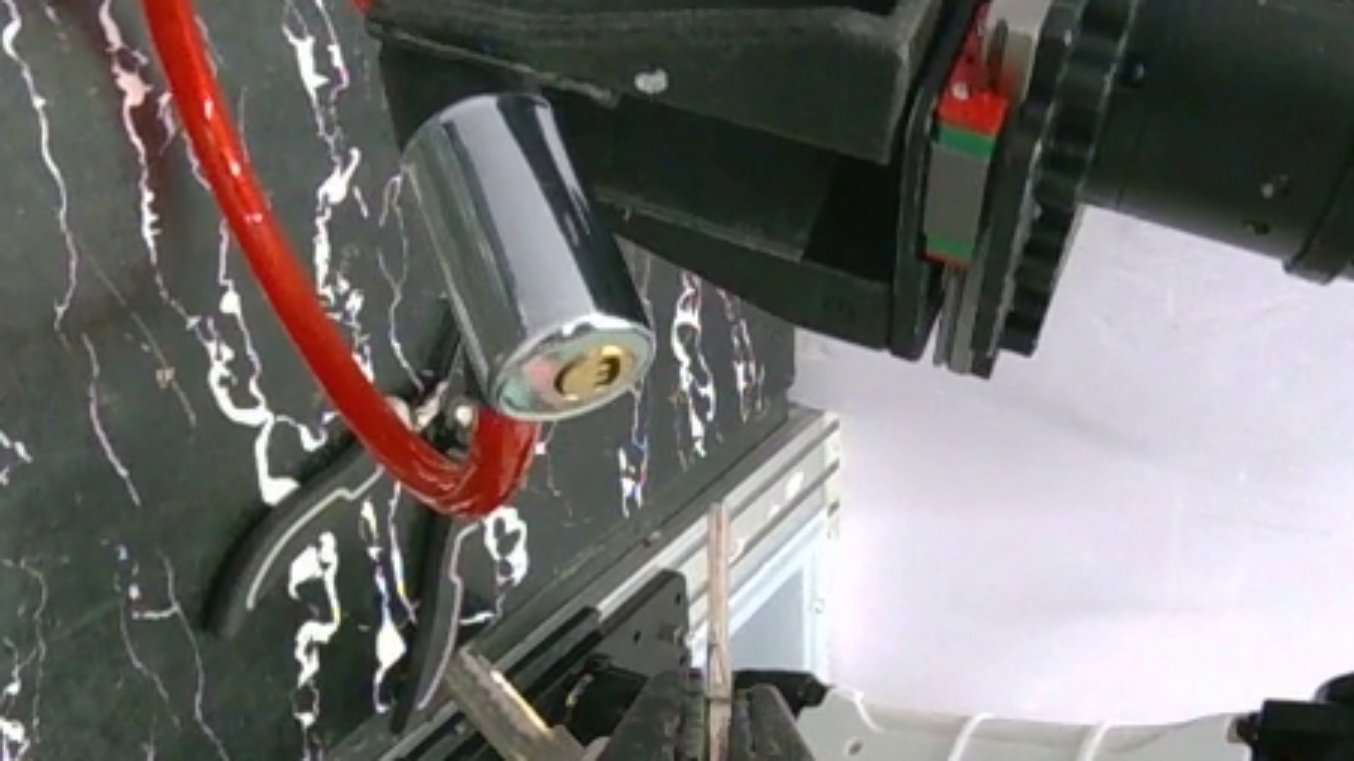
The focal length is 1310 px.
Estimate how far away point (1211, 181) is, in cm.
18.1
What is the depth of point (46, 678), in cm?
37.5
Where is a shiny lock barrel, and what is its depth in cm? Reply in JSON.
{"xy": [506, 221], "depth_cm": 17.3}
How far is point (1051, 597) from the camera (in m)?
0.808
